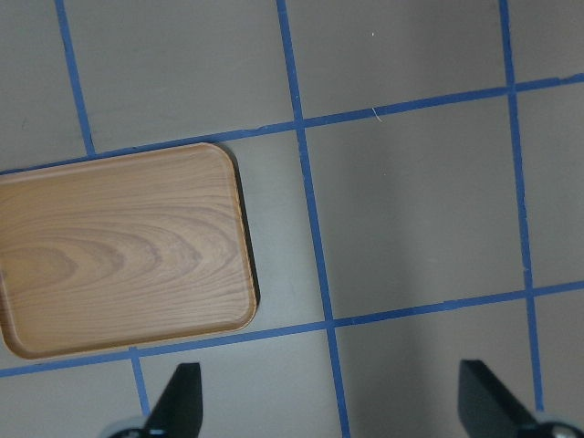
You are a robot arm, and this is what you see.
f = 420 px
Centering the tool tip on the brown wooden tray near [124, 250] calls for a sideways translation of 21.6 cm left.
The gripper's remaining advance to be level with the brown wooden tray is 33.9 cm.
